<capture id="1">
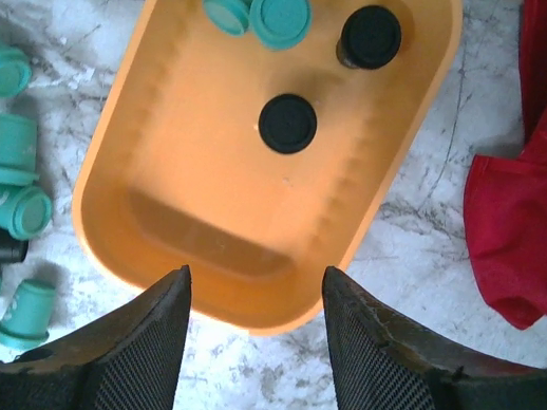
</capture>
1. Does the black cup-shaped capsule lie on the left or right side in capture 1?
right
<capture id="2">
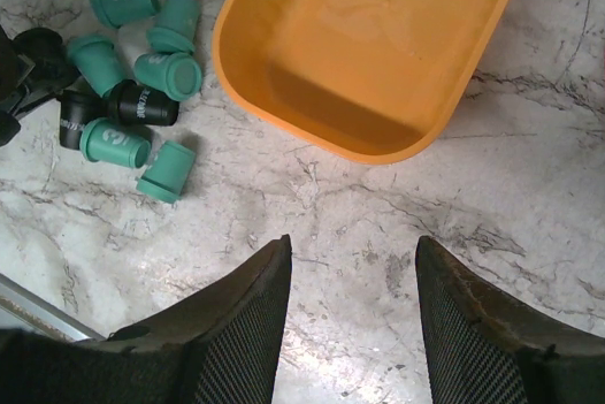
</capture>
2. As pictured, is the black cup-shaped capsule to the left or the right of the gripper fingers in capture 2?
left
